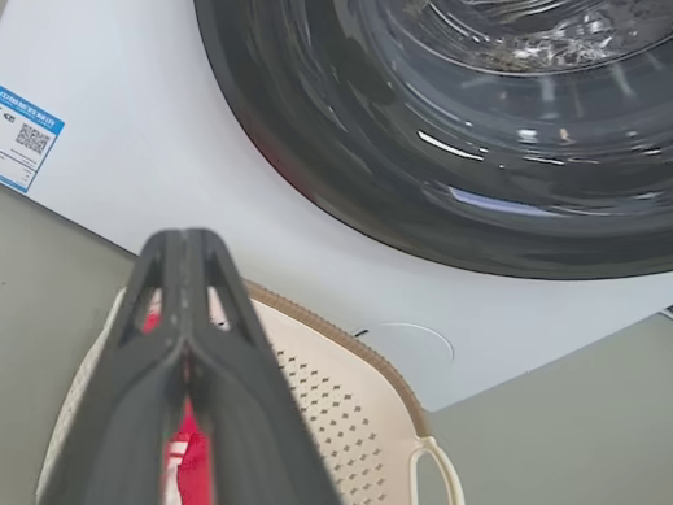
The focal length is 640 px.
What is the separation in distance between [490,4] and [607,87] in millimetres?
117

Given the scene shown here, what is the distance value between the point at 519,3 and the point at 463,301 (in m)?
0.297

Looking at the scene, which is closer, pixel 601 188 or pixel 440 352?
pixel 601 188

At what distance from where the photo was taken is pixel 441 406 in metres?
0.837

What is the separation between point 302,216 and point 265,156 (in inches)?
3.69

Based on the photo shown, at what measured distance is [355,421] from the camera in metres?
0.632

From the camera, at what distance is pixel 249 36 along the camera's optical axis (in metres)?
0.465

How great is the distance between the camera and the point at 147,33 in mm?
490

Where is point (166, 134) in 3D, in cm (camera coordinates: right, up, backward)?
(-15.3, 10.7, -55.9)

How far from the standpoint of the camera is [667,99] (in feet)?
1.767

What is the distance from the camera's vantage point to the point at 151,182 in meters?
0.599

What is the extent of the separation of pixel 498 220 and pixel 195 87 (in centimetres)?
27.5

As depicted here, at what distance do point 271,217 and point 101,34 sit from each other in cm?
23.3

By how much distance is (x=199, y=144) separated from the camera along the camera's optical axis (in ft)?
1.847

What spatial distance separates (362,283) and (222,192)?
176 mm

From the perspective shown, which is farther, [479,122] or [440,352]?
[440,352]

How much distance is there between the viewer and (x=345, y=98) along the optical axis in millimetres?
502

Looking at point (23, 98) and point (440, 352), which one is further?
point (440, 352)

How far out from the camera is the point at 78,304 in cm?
61.5

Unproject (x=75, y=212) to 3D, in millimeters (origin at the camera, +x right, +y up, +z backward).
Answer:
(-273, 41, -634)

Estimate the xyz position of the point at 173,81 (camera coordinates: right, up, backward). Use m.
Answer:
(-0.137, 0.145, -0.519)
